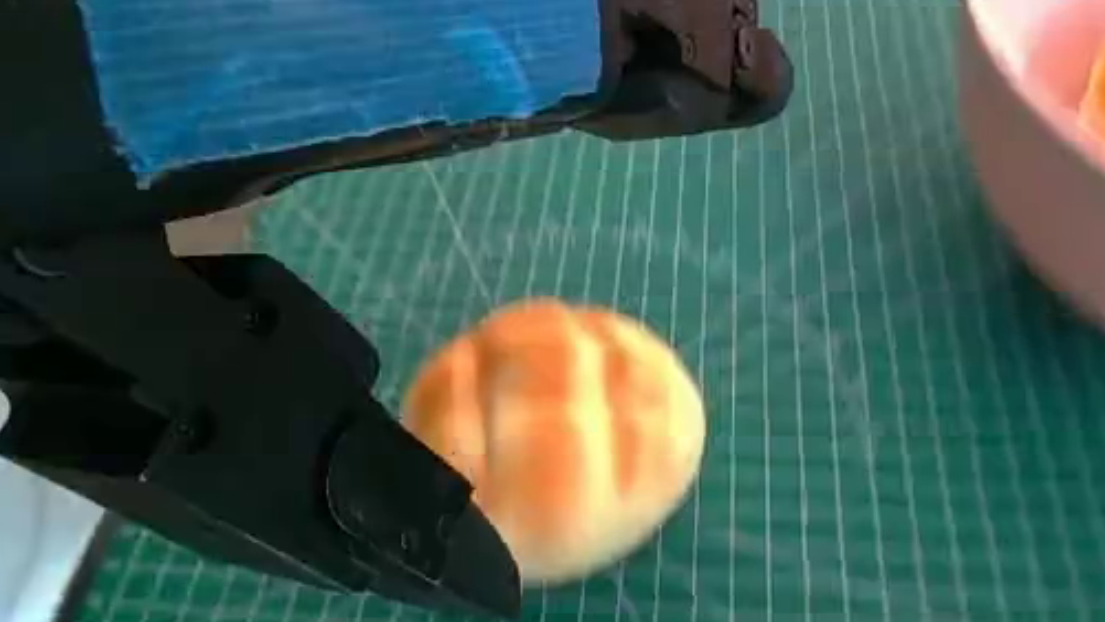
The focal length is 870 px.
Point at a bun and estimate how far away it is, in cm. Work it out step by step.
Location: (559, 433)
Endpoints: (487, 315), (651, 537)
Apparent span = sqrt((651 - 487)^2 + (537 - 315)^2) = 276 px
Physical span ≈ 7.1 cm
Depth = focal length * physical span / apparent span = 870 * 7.1 / 276 = 22.4 cm
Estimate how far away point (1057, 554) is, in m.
0.22
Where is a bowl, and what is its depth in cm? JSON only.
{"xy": [1097, 223], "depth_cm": 19.6}
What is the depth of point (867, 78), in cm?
34.2
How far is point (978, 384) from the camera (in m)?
0.26
